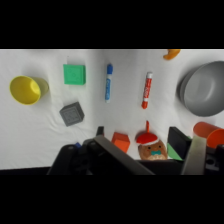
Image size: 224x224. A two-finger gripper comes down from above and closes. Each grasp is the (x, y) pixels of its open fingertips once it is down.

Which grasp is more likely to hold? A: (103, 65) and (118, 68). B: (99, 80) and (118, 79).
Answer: B

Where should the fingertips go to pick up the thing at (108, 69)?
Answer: [[102, 83], [114, 84]]

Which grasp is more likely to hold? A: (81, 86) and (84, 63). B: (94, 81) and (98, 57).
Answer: A

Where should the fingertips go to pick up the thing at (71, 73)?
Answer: [[63, 74], [88, 75]]

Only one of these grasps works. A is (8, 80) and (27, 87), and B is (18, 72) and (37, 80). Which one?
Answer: A

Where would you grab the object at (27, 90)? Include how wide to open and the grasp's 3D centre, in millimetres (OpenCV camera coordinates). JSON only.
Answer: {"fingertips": [[36, 75], [38, 104]], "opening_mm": 90, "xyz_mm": [-229, -71, 369]}

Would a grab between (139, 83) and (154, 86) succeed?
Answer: Yes

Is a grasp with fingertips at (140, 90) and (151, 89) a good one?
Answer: Yes

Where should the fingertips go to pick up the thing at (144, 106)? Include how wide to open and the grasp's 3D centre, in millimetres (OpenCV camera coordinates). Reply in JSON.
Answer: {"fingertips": [[140, 90], [151, 91]], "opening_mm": 38, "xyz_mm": [118, -80, 428]}

